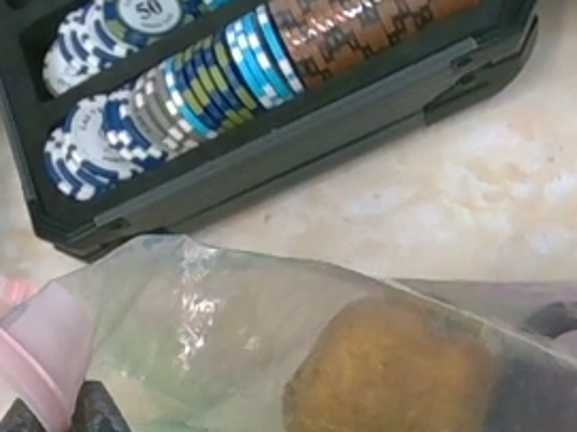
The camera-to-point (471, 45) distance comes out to 353mm.
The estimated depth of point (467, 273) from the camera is 379mm.
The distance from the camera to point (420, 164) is 398mm.
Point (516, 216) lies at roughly 382mm from the camera.
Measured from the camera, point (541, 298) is 351mm away.
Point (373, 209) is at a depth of 396mm.
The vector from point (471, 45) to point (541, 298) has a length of 94mm.
